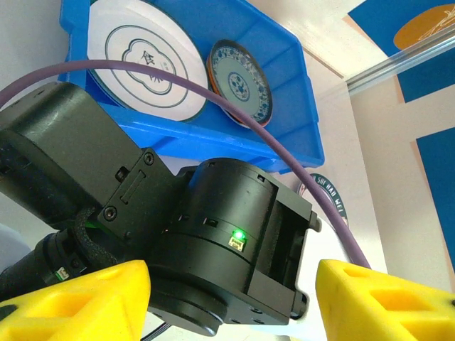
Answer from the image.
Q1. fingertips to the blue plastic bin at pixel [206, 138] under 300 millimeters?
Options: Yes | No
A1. Yes

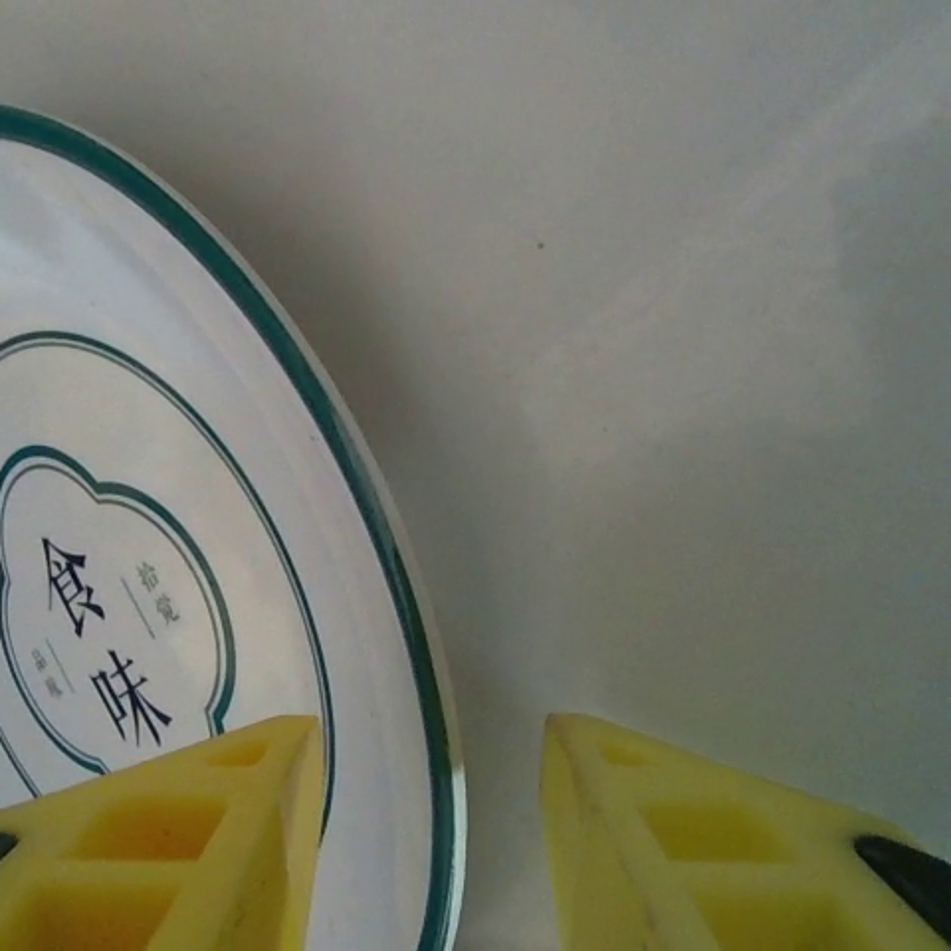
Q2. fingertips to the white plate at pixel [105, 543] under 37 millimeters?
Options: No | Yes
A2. No

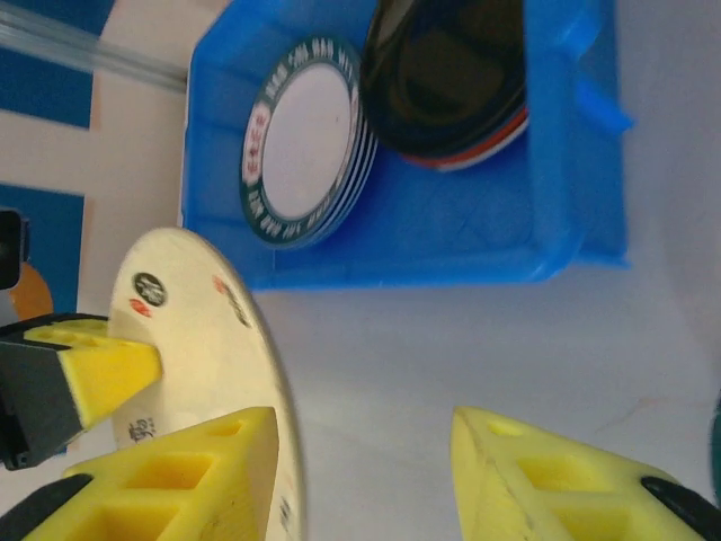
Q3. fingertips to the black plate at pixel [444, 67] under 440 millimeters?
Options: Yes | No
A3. Yes

